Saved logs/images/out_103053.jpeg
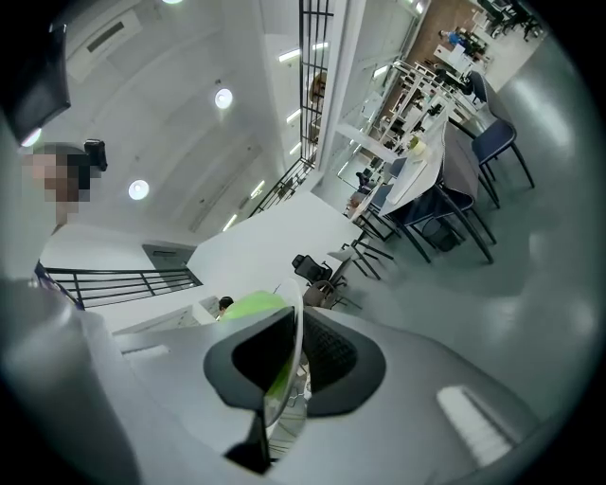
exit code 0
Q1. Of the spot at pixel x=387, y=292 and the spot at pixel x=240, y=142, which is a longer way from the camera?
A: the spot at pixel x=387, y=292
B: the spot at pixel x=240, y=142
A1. B

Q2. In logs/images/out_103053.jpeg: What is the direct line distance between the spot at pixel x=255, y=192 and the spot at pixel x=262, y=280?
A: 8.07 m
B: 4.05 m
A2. B

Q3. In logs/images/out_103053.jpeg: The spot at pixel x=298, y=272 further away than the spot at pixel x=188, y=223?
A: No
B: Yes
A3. A

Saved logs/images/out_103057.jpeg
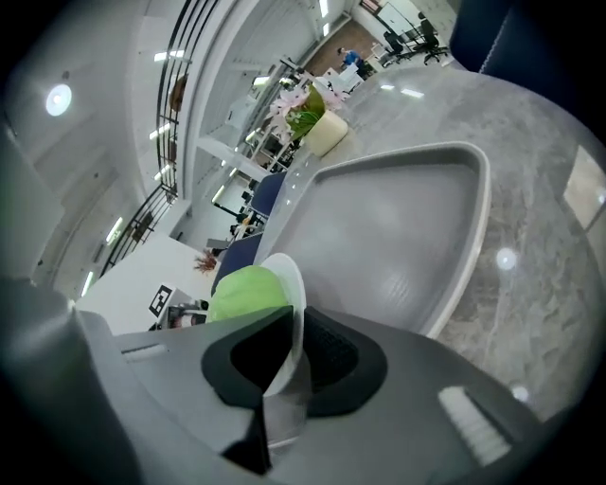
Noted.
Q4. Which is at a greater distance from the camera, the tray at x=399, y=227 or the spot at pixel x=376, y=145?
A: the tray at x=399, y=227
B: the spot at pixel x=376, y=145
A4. B

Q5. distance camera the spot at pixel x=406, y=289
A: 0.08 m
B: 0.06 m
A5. A

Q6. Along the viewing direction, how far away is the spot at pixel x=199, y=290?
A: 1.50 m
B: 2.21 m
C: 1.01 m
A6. B

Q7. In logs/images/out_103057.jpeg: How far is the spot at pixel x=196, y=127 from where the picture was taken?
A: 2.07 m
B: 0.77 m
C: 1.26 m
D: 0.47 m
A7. A

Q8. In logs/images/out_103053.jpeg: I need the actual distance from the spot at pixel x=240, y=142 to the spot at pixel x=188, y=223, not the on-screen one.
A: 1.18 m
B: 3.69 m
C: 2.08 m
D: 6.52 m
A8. B

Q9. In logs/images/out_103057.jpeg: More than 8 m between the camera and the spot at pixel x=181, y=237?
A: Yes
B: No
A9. B

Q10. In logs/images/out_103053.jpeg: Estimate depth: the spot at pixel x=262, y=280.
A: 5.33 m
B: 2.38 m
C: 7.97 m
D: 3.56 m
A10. D

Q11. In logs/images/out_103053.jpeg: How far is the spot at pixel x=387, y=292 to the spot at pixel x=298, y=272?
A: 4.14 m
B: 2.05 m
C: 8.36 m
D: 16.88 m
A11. B

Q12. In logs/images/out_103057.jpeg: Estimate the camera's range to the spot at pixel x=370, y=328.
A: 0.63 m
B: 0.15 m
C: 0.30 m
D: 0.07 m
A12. D

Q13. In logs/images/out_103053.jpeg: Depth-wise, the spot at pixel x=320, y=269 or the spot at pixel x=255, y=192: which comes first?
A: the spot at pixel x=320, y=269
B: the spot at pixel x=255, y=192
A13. A

